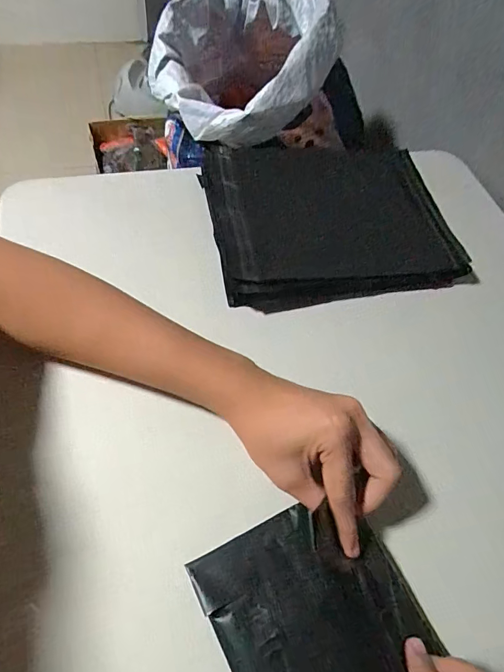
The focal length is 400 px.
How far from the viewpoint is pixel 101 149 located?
93.1cm

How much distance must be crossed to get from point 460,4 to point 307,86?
0.39 m

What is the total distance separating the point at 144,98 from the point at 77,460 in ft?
4.65

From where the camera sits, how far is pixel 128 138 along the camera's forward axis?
91.7cm

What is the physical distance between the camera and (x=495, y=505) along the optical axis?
1.547 ft

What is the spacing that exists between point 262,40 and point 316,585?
73.5cm

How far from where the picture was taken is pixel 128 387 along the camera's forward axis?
0.33 meters

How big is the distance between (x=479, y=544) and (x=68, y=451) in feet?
1.51

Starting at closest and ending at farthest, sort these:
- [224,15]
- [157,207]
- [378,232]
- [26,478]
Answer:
[26,478]
[378,232]
[157,207]
[224,15]

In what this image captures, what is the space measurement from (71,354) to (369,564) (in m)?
0.27

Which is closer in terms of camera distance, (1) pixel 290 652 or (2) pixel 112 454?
(1) pixel 290 652

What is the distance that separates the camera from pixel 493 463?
0.49m

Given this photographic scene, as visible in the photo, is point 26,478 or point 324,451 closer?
point 324,451

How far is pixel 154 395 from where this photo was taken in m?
0.33

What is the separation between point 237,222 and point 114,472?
10.89 inches

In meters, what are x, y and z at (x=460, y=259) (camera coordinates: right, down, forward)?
(0.217, -0.079, 0.422)

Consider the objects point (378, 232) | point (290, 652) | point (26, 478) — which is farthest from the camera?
point (378, 232)

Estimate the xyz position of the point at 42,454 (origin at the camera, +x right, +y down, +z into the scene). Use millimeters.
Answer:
(-160, 91, 295)

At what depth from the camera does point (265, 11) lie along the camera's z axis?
603 mm

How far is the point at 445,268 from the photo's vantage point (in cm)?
41.9

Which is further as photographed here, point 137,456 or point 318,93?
point 318,93

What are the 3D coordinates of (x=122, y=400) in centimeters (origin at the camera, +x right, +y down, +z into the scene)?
(-10.6, 5.4, 32.0)

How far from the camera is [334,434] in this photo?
25.3 centimetres
